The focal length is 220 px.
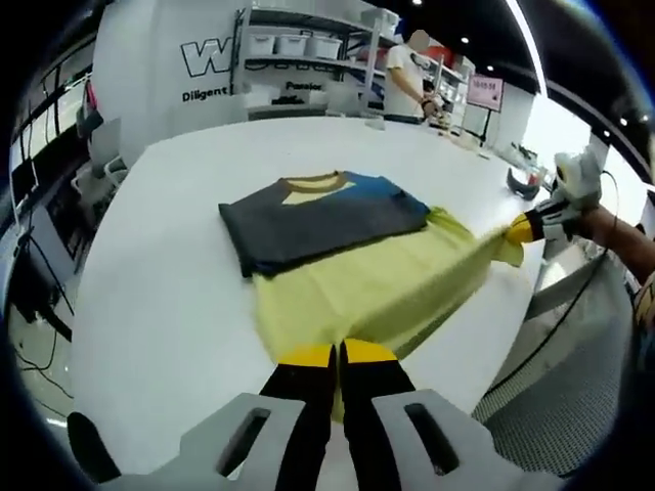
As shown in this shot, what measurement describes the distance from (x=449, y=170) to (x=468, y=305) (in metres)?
0.556

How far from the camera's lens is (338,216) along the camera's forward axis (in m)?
0.314

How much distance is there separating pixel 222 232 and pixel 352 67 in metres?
2.490

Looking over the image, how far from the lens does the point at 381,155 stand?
1.924 ft

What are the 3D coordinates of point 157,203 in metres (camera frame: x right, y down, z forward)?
(-0.333, -0.081, 0.308)

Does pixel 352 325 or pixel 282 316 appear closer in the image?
pixel 352 325

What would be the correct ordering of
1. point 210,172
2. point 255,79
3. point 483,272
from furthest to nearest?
point 255,79 → point 210,172 → point 483,272

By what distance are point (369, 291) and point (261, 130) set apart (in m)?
0.758

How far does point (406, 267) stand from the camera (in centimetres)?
25.8

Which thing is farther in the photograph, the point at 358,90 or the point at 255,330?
the point at 358,90

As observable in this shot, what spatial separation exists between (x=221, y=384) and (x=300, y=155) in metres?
0.504

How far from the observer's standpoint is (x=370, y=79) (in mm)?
1983

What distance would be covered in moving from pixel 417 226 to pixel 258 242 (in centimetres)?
23.1

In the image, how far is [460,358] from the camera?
6.69 inches

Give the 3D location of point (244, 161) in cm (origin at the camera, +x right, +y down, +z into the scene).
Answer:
(-21.0, -20.1, 46.1)

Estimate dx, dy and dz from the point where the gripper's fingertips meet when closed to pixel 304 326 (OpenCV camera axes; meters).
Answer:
(-0.023, 0.023, 0.062)

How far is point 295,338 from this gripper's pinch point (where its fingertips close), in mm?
66

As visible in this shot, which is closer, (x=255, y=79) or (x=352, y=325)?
(x=352, y=325)

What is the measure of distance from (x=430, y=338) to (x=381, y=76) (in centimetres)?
367.4

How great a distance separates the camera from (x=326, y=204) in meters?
0.338

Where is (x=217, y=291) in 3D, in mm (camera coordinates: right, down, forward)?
(-120, 48, 202)

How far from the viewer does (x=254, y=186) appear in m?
0.369

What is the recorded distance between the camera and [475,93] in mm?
1457

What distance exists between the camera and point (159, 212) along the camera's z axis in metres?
0.288

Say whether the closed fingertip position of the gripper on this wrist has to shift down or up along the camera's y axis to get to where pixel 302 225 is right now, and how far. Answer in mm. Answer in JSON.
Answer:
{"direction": "up", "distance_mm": 77}

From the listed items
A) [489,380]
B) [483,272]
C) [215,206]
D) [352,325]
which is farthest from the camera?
[215,206]

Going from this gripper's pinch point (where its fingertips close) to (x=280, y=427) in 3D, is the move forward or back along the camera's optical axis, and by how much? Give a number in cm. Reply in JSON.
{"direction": "back", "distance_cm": 8.1}
